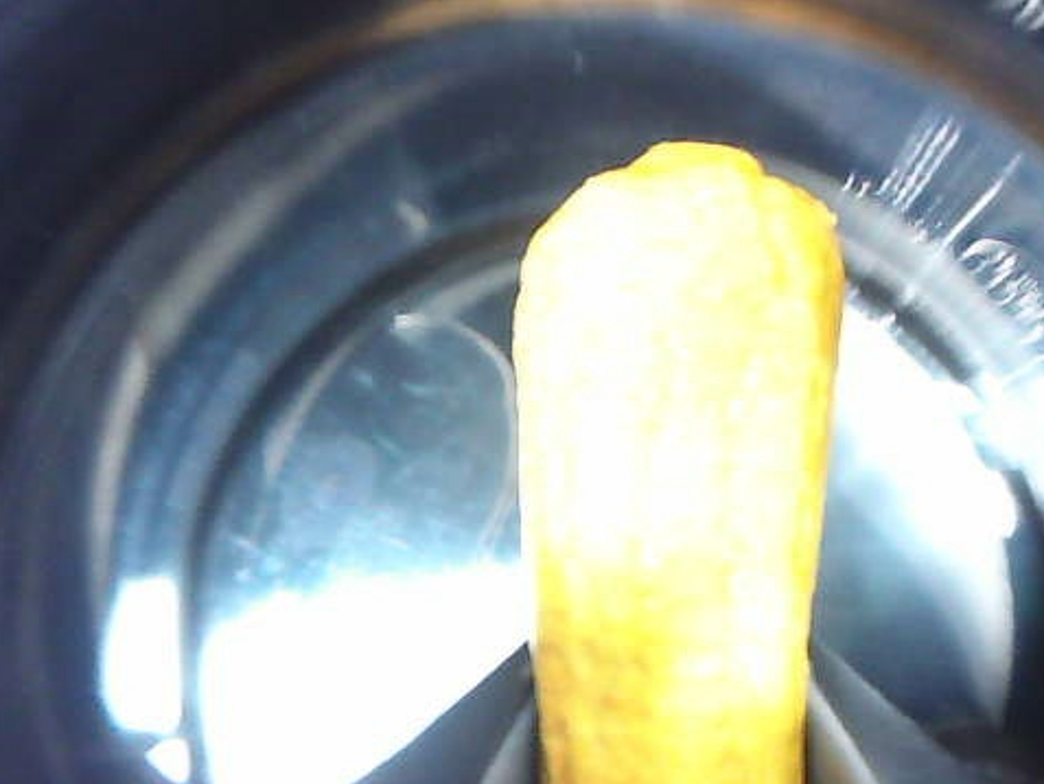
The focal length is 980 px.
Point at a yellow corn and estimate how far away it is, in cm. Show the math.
Pixel: (679, 513)
Endpoints: (530, 569), (817, 569)
Size in pixels = 817 - 530 = 287 px
True size ~ 3.0 cm
Depth = focal length * true size / size in pixels = 980 * 3.0 / 287 = 10.2 cm
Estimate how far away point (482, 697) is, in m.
0.11
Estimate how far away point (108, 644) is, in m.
0.15
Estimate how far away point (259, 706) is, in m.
0.17
